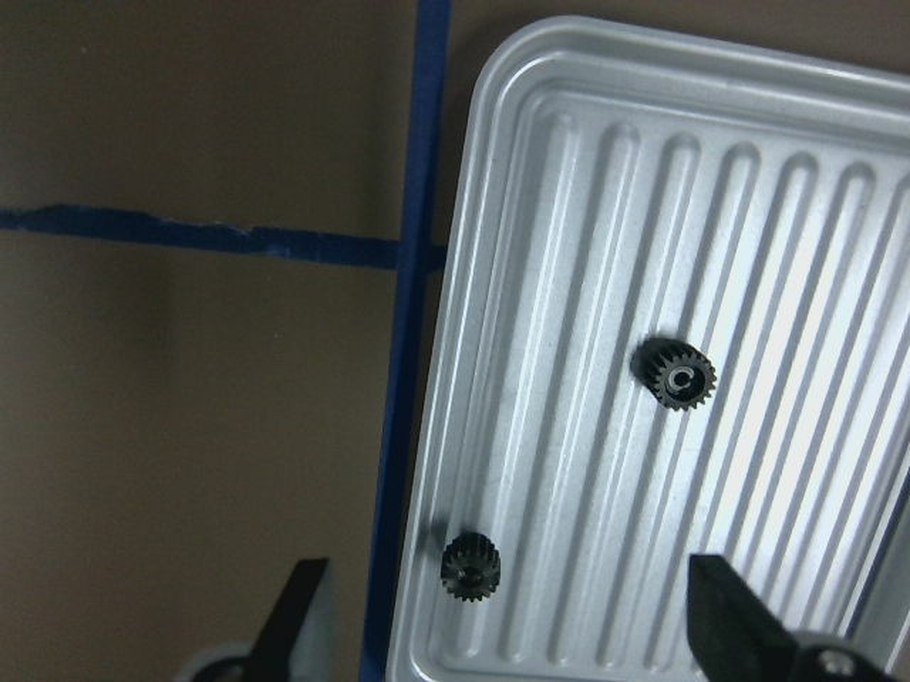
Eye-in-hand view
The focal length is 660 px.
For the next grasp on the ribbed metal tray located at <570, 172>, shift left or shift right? Right.
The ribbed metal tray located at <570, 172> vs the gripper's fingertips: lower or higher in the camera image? Higher.
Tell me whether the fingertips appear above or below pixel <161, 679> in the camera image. Above.
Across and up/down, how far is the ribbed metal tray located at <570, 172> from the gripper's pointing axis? Right by 2.4 cm, then up by 10.5 cm.
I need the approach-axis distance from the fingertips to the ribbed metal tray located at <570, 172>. Approx. 6.4 cm.
